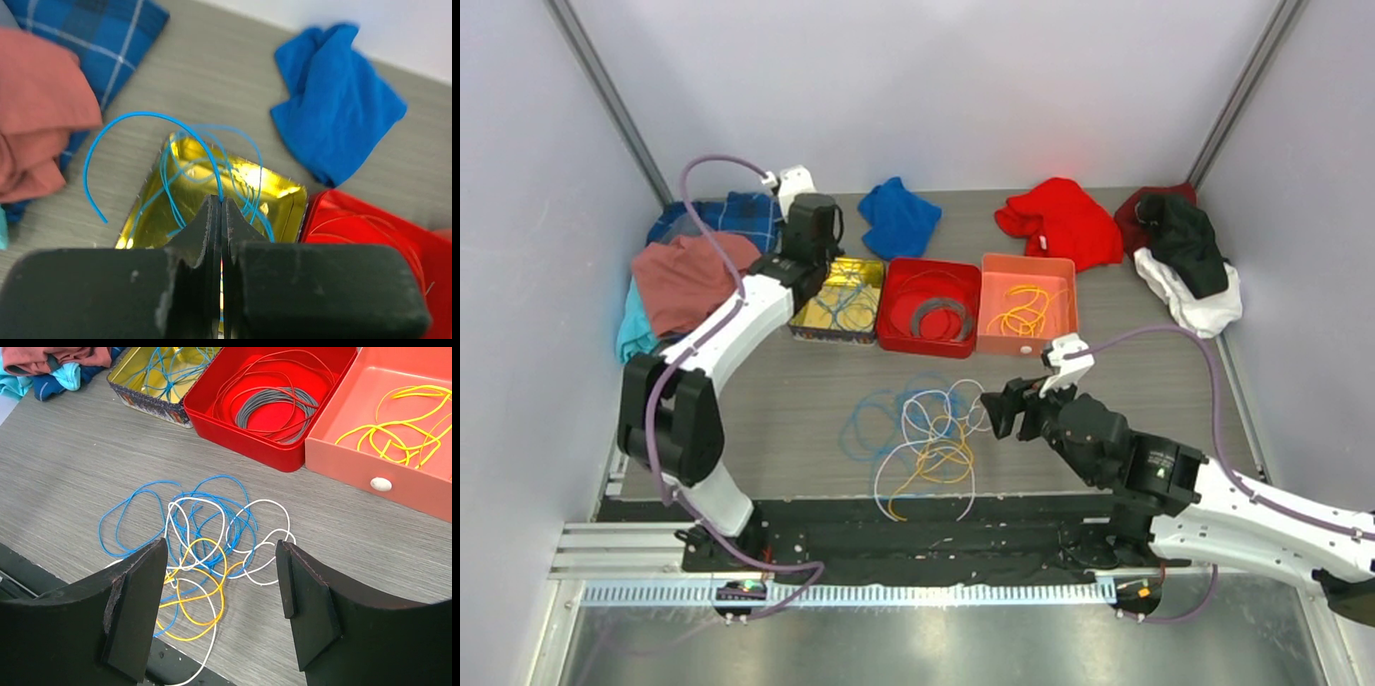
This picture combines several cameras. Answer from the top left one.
Tell me the distance from the camera to point column 113, row 85. [inches] A rough figure will do.
=> Roughly 13 inches.
Quick check: how far is the gold tin seen at column 279, row 189 from point column 337, row 177? [inches] A rough figure will do.
=> Roughly 3 inches.
Could you tell me how far apart point column 29, row 27 and point column 149, row 68 really are? [inches] A rough figure will do.
=> Roughly 5 inches.
how far between point column 301, row 88 and point column 392, row 126
[inches] A rough figure will do.
=> Roughly 6 inches.
how far is it point column 113, row 85 to point column 210, row 191
[inches] A rough figure will do.
=> Roughly 7 inches.
camera-to-point column 392, row 126 minus camera-to-gold tin seen at column 279, row 189? [inches] A rough figure will do.
=> Roughly 2 inches.
what depth is point column 149, row 68 at
[inches] A rough figure will do.
=> Roughly 14 inches.
20 inches: is point column 29, row 27 farther than that from the camera?
=> No.
